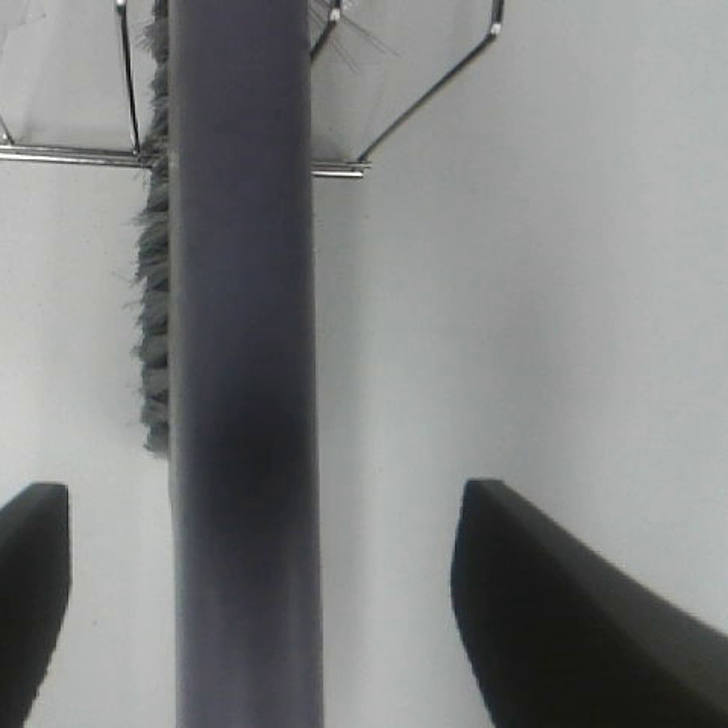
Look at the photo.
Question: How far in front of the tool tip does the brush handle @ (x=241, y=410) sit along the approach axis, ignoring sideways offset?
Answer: Approx. 30 mm

